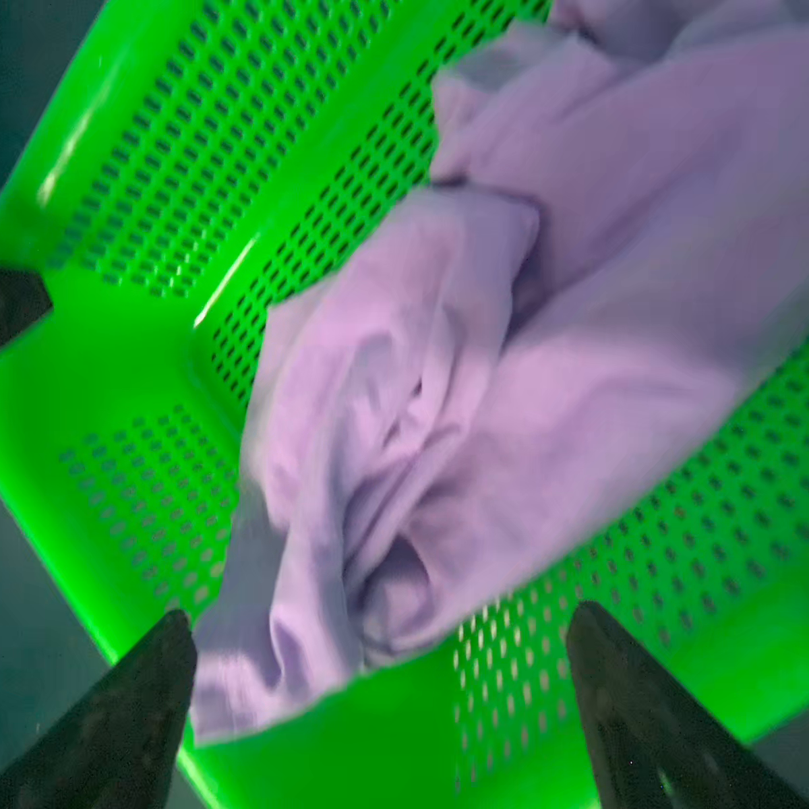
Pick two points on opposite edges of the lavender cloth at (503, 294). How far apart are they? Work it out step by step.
Physical size ≈ 13.1 cm
Edges: (413, 192), (663, 476)
Size in pixels = √((663 - 413)² + (476 - 192)²) = 378 px
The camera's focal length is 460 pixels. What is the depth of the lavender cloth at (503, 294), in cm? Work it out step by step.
Distance = focal length × physical size / size in pixels = 460 × 13.1 / 378 = 15.9 cm
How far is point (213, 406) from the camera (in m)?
0.245
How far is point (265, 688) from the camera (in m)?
0.152
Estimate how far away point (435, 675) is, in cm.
19.1
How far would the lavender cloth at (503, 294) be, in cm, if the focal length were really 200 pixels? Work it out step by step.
Distance = focal length × physical size / size in pixels = 200 × 13.1 / 378 = 6.9 cm
